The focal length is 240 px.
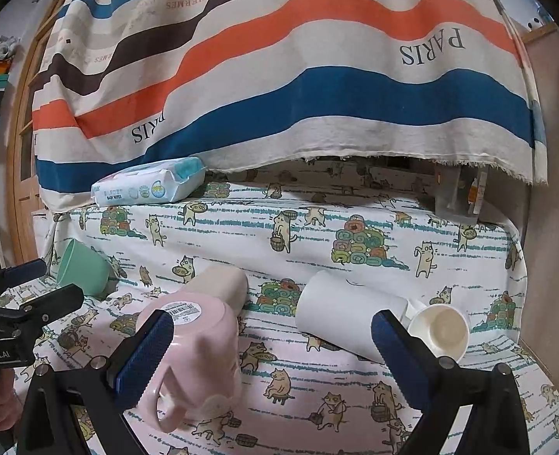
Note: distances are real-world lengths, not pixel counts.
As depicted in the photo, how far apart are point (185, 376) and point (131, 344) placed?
0.085 metres

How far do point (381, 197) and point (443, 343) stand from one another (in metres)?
0.250

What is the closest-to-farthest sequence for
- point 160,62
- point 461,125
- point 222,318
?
1. point 222,318
2. point 461,125
3. point 160,62

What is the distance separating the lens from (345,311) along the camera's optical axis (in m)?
0.230

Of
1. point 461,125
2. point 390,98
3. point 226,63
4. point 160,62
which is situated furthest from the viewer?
point 160,62

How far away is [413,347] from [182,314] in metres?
0.156

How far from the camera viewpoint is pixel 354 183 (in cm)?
42.9

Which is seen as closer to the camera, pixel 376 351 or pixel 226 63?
pixel 376 351

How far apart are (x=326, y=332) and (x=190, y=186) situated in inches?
12.02

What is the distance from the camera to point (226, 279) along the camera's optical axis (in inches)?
11.40

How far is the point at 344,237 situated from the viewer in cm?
29.5

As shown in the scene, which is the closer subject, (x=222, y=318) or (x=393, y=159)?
(x=222, y=318)

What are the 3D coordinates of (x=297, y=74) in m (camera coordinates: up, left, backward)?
(0.195, -0.023, -0.258)

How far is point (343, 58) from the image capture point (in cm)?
22.5

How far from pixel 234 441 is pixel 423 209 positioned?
392mm

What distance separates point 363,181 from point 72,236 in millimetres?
619

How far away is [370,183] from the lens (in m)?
0.426

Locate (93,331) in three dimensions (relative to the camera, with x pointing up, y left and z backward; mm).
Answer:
(-138, 254, -227)

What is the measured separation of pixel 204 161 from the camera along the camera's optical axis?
1.336 feet

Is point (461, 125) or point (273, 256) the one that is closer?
point (461, 125)

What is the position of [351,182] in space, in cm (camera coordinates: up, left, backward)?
(8.5, -13.6, -42.9)

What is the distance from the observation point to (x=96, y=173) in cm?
39.1

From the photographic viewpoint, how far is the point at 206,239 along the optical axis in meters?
0.322
